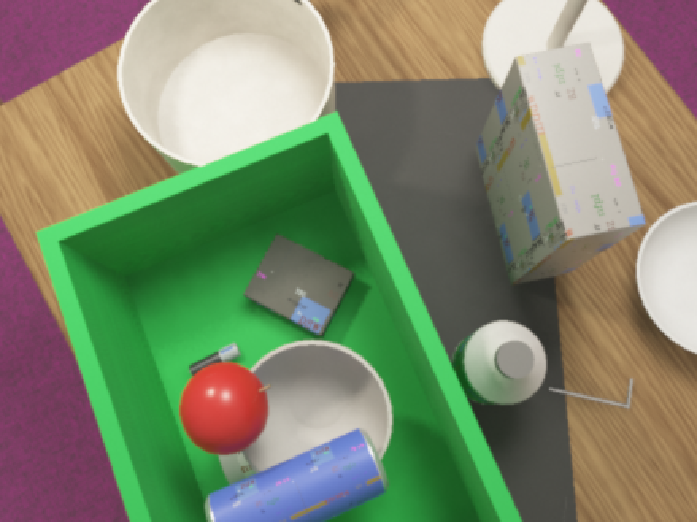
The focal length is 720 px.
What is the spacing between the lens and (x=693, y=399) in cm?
70.9

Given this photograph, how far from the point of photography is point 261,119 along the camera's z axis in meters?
0.768

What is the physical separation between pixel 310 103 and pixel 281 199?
5.06 inches

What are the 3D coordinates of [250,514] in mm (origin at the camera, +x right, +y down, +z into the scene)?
(-72, 185, 539)

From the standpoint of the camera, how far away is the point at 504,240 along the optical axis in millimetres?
720

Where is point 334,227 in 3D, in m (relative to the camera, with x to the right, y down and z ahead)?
(-0.015, -0.035, 0.744)

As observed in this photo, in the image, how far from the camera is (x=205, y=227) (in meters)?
0.694

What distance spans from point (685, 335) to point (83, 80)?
0.681m

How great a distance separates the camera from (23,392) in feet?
4.796

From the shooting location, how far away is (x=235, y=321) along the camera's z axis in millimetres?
728

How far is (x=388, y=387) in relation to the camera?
0.712 metres

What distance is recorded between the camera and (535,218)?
0.594 meters

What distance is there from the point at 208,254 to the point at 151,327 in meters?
0.092
